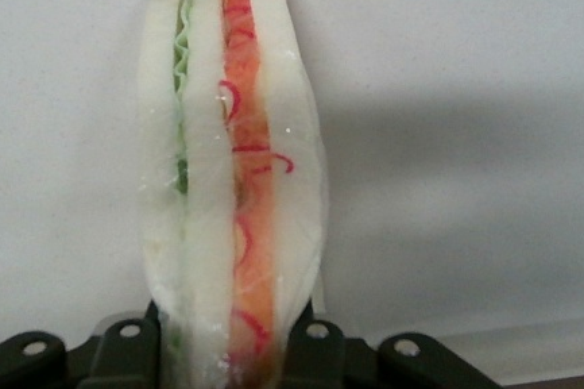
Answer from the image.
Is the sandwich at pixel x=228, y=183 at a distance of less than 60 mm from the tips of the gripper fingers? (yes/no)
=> yes
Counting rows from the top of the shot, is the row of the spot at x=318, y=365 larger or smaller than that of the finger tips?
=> larger
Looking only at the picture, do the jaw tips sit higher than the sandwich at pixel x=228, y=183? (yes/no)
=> no
